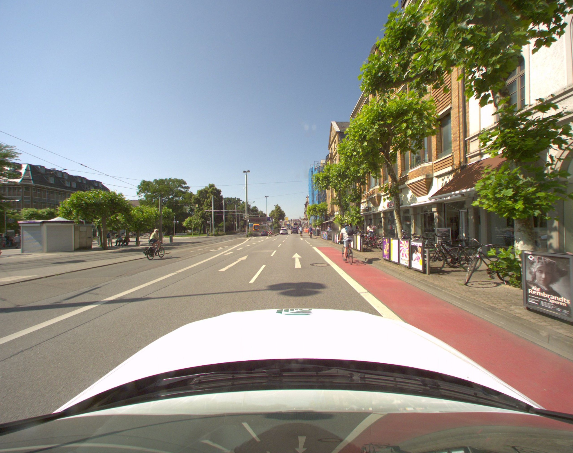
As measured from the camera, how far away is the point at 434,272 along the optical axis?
6.59 metres

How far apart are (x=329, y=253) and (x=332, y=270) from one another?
5.88 metres

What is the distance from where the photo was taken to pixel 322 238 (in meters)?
28.7

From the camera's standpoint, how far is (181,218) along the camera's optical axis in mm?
71787

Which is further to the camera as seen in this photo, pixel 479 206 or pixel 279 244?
pixel 279 244

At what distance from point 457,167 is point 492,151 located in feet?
22.1

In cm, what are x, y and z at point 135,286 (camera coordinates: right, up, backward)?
(-456, -180, -672)

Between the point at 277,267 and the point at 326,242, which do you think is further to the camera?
the point at 326,242

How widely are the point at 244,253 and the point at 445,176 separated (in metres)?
12.8

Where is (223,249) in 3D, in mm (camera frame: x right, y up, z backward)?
(-5211, -1939, -18343)

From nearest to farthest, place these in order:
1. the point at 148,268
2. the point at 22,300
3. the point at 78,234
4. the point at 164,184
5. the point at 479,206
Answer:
1. the point at 479,206
2. the point at 22,300
3. the point at 148,268
4. the point at 78,234
5. the point at 164,184

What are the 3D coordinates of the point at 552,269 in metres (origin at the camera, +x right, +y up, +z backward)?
(3.92, -0.62, -3.12)

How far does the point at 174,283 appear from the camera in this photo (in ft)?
22.7

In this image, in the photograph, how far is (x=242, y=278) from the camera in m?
6.98

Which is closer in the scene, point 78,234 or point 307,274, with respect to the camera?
point 307,274

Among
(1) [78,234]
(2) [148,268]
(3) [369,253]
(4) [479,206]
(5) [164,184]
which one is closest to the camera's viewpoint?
(4) [479,206]

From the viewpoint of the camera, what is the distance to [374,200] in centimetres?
2123

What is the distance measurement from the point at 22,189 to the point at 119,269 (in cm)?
8433

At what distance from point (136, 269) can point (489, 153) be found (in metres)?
13.4

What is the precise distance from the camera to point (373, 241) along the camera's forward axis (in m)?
12.5

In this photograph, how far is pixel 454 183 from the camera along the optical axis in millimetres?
9074

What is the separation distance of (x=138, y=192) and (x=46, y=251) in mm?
63790

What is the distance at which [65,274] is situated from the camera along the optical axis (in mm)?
9571
